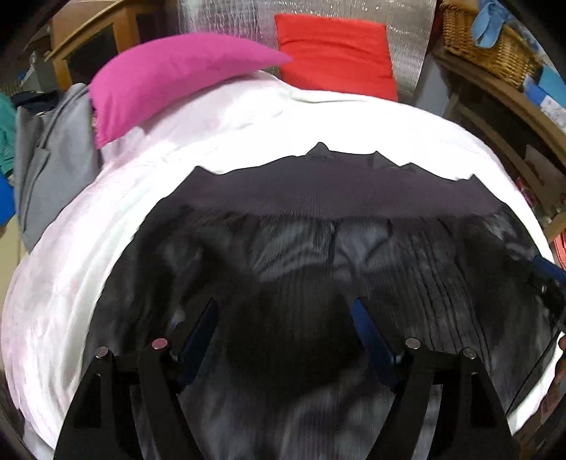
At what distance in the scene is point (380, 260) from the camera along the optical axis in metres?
0.14

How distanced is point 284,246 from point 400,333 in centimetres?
10.0

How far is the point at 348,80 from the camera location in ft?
1.58

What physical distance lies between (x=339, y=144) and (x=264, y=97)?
0.635 ft

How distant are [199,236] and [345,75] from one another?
627 millimetres

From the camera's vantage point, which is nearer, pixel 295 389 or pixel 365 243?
pixel 295 389

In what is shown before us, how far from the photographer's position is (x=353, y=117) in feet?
1.21

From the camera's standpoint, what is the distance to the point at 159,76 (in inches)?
8.89

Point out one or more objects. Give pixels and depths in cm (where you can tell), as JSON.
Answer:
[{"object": "pink pillow", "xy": [170, 74], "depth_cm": 23.4}, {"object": "white bed cover", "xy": [124, 198], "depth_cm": 24.0}, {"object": "red pillow", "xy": [336, 57]}, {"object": "dark ribbed garment", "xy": [318, 255], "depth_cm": 14.7}]

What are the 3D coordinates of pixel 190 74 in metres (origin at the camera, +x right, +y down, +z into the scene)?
(-0.155, -0.276, 0.256)

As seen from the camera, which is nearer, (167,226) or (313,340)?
(313,340)

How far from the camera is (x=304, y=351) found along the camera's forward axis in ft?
0.34

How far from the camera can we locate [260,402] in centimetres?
8.6

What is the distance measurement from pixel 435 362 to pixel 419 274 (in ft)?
0.29

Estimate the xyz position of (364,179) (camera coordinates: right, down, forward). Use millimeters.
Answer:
(81, -60, 198)

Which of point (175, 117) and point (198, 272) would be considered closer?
point (198, 272)

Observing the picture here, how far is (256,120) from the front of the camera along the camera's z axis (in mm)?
367

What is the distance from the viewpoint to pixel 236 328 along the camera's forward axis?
11.5 cm
